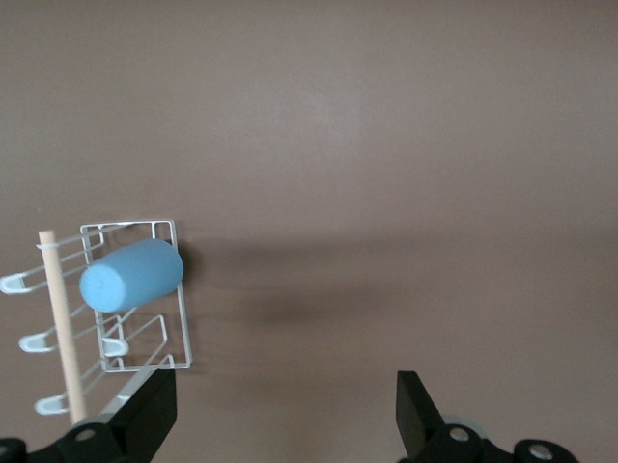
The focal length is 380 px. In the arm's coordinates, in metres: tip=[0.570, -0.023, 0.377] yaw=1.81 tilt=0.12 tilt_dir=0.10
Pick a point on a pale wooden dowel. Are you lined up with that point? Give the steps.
Pale wooden dowel: at (63, 328)
Going straight down, the gripper lands at: (309, 223)
Gap right in the image ≈ -0.237 m
Gap up in the image ≈ -0.066 m
Image right, in the arm's axes = (cos(yaw), sin(yaw)) = (cos(1.81), sin(1.81)) = (-0.237, 0.972)
Image up, in the arm's axes = (-sin(yaw), cos(yaw)) = (-0.972, -0.237)
Move = gap right · image right + gap up · image up = -0.237 · (-0.237, 0.972) + (-0.066) · (-0.972, -0.237) = (0.120, -0.215) m
Target = tip + move = (0.570, -0.023) + (0.120, -0.215) = (0.690, -0.238) m
Distance to move = √(0.120² + (-0.215)²) = 0.246 m
Lined up (within 0.02 m)? 0.246 ≥ 0.02, so no
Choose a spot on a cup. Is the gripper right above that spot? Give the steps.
Cup: at (132, 274)
Going straight down, the gripper lands at: (309, 223)
Gap right in the image ≈ -0.197 m
Gap up in the image ≈ -0.032 m
Image right, in the arm's axes = (cos(yaw), sin(yaw)) = (cos(1.81), sin(1.81)) = (-0.237, 0.972)
Image up, in the arm's axes = (-sin(yaw), cos(yaw)) = (-0.972, -0.237)
Move = gap right · image right + gap up · image up = -0.197 · (-0.237, 0.972) + (-0.032) · (-0.972, -0.237) = (0.078, -0.184) m
Target = tip + move = (0.570, -0.023) + (0.078, -0.184) = (0.648, -0.207) m
Distance to move = √(0.078² + (-0.184)²) = 0.200 m
Lined up (within 0.02 m)? 0.200 ≥ 0.02, so no
